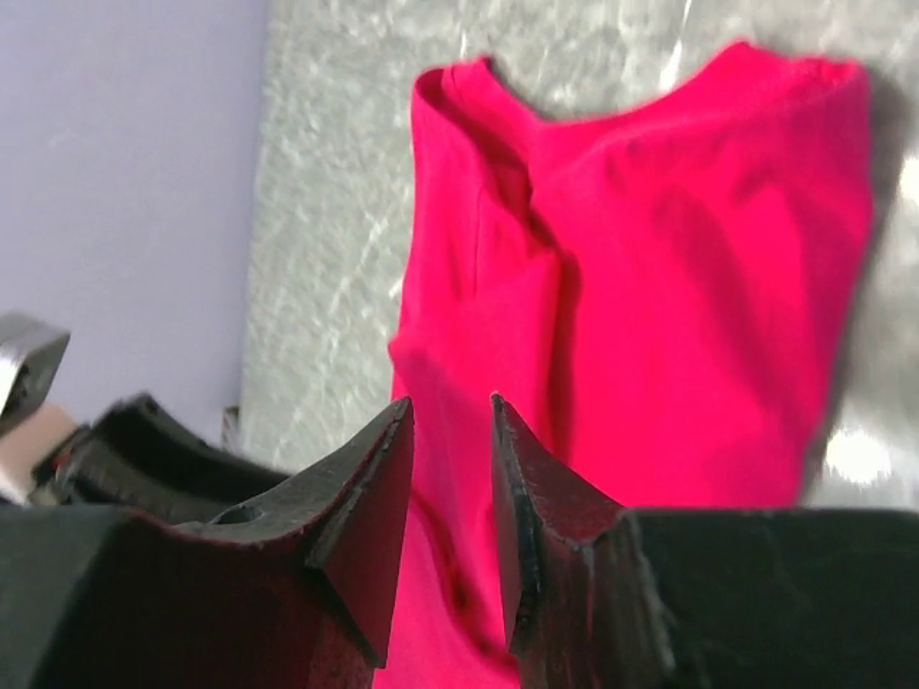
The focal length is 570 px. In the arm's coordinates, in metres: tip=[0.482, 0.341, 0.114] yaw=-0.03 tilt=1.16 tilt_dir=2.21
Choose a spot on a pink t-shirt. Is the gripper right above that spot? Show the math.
Pink t-shirt: at (639, 272)
Spot straight below the gripper: (655, 384)
Error right in the image ≈ -0.002 m
Error up in the image ≈ 0.039 m
Image right, in the arm's axes = (cos(yaw), sin(yaw)) = (cos(-0.03), sin(-0.03)) = (1.000, -0.030)
Image up, in the arm's axes = (-sin(yaw), cos(yaw)) = (0.030, 1.000)
Move = error right × image right + error up × image up = -0.002 × (1.000, -0.030) + 0.039 × (0.030, 1.000) = (-0.001, 0.039) m
Target = tip + move = (0.482, 0.341) + (-0.001, 0.039) = (0.481, 0.380) m
Distance to move = √((-0.001)² + 0.039²) = 0.039 m
Lined up (within 0.02 m)? 0.039 ≥ 0.02, so no
